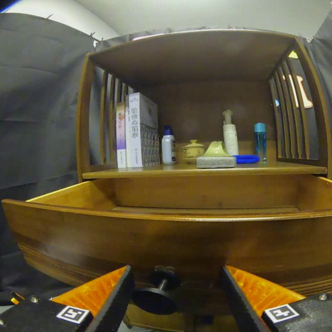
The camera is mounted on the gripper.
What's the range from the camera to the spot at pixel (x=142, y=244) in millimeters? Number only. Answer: 143
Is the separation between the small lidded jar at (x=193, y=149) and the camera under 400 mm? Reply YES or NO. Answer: NO
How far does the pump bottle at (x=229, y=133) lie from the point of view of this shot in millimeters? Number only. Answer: 569
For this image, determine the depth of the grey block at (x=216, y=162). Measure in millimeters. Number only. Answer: 345
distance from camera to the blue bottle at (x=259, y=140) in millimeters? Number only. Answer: 538
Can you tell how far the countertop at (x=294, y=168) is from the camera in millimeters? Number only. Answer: 310
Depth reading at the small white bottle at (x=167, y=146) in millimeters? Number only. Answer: 574
